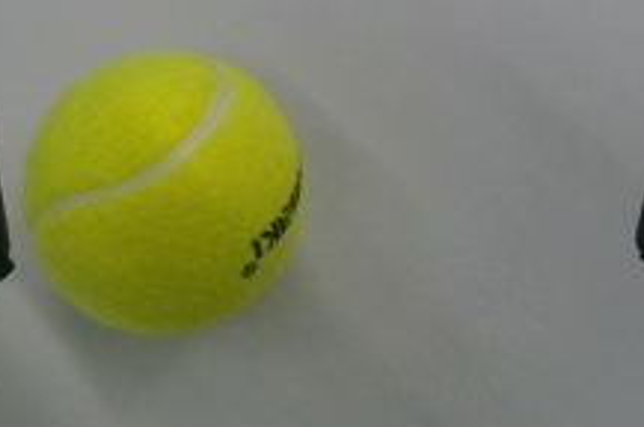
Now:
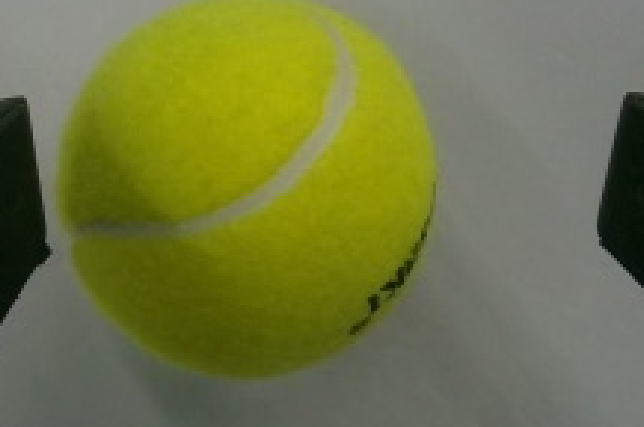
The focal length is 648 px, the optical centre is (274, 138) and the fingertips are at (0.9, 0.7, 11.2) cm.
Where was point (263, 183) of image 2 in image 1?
[166, 155]
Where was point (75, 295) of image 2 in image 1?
[37, 284]
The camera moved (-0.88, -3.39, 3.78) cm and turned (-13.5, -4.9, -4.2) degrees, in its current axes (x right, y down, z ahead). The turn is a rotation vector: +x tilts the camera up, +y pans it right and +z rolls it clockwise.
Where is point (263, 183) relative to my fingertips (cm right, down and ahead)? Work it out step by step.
In image 1: (166, 155)
Lens distortion: small
With the camera's turn undone = (166, 155) rotated by (13.5, 4.9, 4.2) degrees = (225, -5)
Shift in y = -5 - 183 = -188 px
Pixels from centre = -5 - 138 = -143 px
Depth = (focal length * move down - pixels from centre * move ahead) / shift = (648 * (-3.39) - (-143) * 3.78) / (-188) = (-2196.72 - (-540.54)) / (-188) = -1656.18 / (-188) = 8.8 cm
Right of the camera = (x - centre x) * depth / focal length = (263 - 274) * 8.8 / 648 = -0.1 cm
Down from the camera = (y - centre y) * depth / focal length = (183 - 138) * 8.8 / 648 = 0.6 cm
From the fingertips = (right, down, depth) - fingertips = (-0.1, 0.6, 8.8) - (0.9, 0.7, 11.2) = (-1.0, -0.1, -2.4) cm
Would the fingertips close on that exact spot? yes
